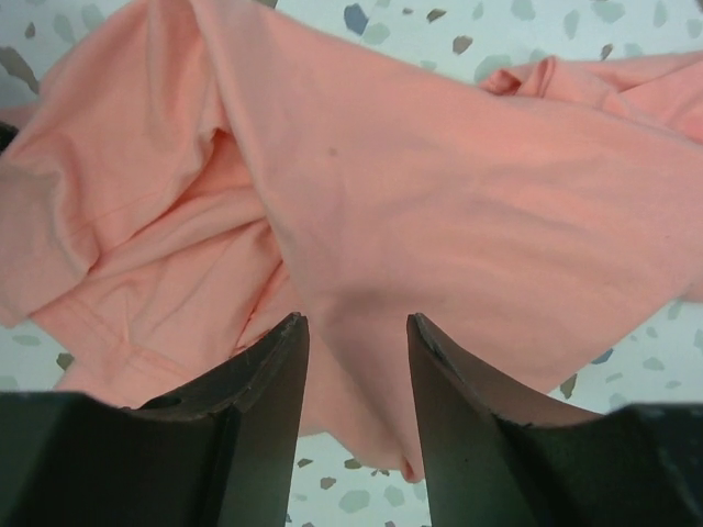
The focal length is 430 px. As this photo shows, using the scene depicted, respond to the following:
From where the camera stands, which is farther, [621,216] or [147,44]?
[147,44]

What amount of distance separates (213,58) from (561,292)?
0.198 metres

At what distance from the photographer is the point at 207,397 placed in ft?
0.248

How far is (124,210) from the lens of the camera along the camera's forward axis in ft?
0.811

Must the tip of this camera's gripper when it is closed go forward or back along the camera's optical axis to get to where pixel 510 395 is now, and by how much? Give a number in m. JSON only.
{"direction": "back", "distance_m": 0.072}

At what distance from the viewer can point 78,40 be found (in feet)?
0.758

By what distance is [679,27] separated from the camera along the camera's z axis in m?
0.228

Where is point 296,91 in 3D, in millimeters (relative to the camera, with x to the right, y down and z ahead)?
(-32, -88, 211)

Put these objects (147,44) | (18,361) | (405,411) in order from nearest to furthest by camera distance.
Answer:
(405,411), (147,44), (18,361)

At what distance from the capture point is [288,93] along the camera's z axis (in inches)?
8.29

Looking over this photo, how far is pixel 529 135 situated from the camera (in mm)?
207

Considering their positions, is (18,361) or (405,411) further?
(18,361)

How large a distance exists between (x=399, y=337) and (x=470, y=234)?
0.203 feet

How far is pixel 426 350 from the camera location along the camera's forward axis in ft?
0.349

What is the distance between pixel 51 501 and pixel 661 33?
1.002 ft

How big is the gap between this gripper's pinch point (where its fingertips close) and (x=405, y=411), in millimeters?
72

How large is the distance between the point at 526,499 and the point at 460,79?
0.745 feet

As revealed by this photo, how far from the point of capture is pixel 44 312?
25.5cm

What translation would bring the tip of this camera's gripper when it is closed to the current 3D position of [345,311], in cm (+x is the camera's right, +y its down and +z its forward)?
(-0.6, 0.2, 6.1)

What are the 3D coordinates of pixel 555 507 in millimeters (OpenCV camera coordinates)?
(20, 25, 44)

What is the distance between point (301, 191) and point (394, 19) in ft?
0.353

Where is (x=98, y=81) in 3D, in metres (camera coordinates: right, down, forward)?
(-0.144, -0.103, 0.234)

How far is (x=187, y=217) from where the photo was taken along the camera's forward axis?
24.4 centimetres

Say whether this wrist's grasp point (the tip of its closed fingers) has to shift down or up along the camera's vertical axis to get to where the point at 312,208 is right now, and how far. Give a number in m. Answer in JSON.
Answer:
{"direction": "up", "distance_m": 0.048}

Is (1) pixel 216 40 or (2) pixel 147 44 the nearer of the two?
(1) pixel 216 40

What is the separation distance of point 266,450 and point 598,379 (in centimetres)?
24.8

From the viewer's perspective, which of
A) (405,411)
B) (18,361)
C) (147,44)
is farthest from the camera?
(18,361)
